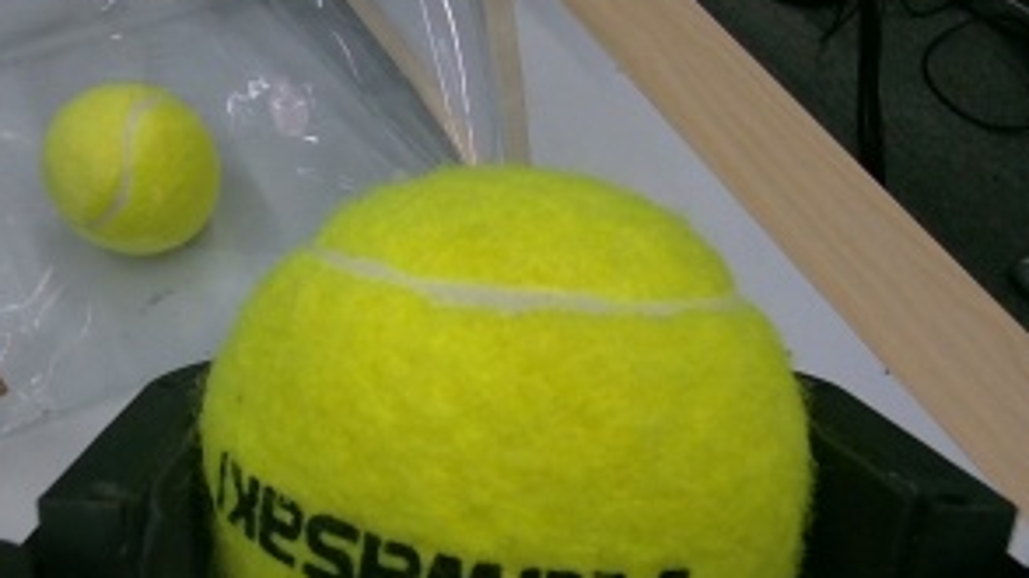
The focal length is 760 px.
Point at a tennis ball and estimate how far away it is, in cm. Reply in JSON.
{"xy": [509, 446], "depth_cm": 6.2}
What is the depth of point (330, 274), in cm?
7.2
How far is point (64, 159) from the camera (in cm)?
27.6
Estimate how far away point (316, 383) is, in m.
0.07
